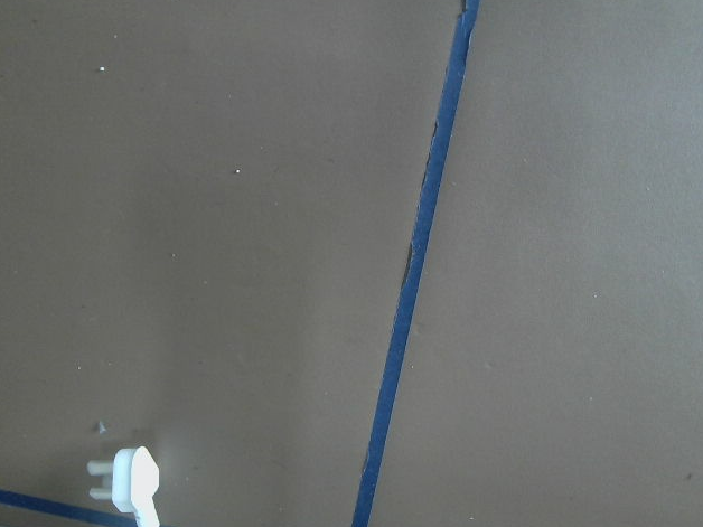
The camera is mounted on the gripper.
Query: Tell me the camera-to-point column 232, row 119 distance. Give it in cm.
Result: It's 30.6 cm away.
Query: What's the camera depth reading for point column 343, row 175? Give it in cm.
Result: Roughly 30.7 cm.
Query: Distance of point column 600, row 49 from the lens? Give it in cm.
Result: The depth is 29.0 cm.
